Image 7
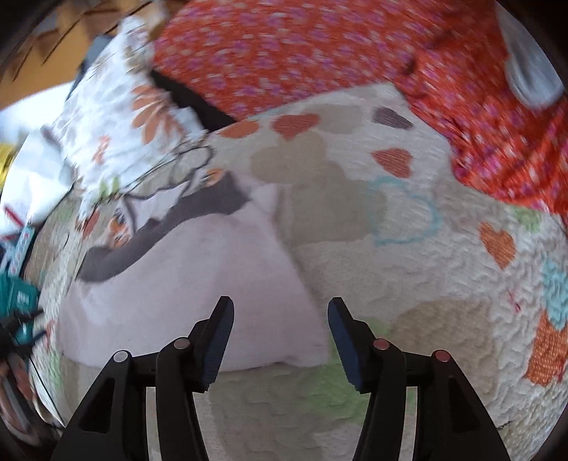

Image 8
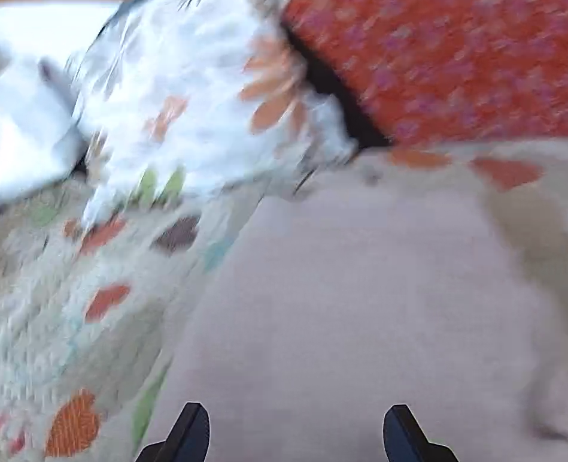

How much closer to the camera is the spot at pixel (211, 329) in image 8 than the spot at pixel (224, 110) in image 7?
25.0 cm
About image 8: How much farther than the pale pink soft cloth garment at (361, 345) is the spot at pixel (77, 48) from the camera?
53.7 cm
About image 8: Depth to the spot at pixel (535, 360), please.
12.7 cm
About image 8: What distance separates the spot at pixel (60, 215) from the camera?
68.3 cm
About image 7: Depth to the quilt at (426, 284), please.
16.8 cm
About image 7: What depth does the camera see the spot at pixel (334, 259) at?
20.9 cm
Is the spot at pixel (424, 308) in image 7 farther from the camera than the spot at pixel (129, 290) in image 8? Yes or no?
no
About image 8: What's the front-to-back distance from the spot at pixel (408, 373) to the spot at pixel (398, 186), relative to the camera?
23.5 cm
